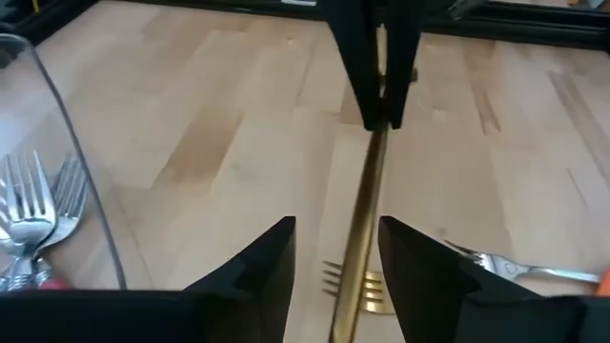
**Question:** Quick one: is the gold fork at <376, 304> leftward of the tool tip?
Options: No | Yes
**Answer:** No

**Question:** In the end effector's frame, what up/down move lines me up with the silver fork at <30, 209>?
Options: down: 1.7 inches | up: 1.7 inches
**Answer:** down: 1.7 inches

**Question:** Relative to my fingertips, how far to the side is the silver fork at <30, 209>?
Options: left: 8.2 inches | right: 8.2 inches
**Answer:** left: 8.2 inches

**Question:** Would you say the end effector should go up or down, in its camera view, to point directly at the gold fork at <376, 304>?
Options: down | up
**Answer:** down

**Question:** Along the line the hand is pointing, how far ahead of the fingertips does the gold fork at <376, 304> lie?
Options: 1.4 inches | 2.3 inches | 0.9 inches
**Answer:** 2.3 inches

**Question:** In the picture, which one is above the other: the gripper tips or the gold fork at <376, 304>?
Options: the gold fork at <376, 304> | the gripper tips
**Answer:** the gripper tips

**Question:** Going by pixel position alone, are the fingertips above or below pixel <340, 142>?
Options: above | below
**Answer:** below

